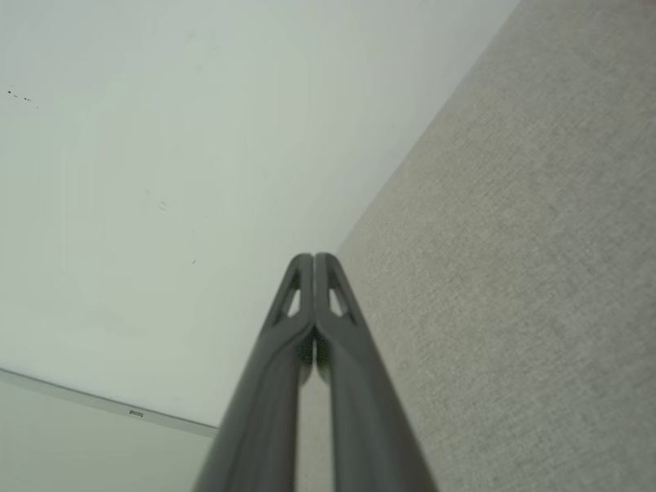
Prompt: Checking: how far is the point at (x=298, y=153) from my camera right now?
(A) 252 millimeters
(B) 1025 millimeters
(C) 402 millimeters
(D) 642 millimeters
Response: (D) 642 millimeters

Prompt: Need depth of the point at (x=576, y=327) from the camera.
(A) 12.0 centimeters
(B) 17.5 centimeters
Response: (B) 17.5 centimeters

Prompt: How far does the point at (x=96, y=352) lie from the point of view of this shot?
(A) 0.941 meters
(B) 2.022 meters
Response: (A) 0.941 meters

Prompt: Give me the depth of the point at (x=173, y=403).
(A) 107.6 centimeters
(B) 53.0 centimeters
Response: (A) 107.6 centimeters

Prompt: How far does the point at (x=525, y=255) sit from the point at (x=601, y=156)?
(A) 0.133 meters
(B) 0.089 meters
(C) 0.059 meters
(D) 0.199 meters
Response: (C) 0.059 meters

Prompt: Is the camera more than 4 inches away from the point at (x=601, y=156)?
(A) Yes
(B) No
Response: (A) Yes

